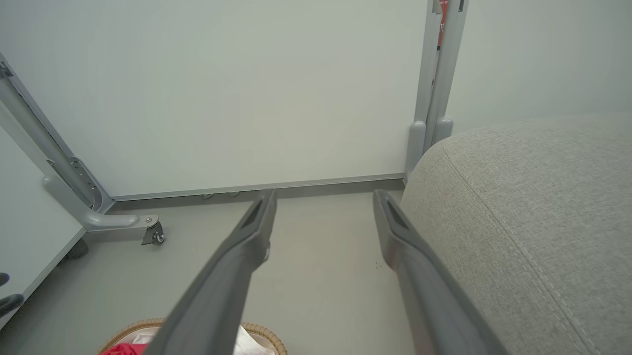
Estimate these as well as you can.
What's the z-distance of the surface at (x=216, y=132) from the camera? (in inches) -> 24.9 in
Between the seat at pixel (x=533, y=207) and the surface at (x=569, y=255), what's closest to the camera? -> the surface at (x=569, y=255)
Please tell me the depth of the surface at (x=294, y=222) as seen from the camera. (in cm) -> 69.5 cm
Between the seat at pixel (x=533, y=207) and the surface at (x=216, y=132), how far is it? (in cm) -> 63.7 cm
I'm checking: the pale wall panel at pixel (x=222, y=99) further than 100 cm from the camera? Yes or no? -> no
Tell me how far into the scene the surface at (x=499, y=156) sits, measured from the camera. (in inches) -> 11.0 in
